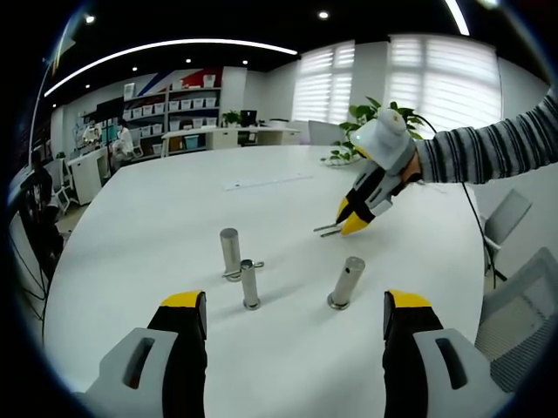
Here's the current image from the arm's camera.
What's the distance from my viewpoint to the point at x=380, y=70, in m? 1.923 meters
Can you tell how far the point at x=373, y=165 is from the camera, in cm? 26.7 centimeters
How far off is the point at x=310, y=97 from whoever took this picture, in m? 3.304 meters
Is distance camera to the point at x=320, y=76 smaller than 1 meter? no
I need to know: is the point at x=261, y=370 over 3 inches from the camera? yes
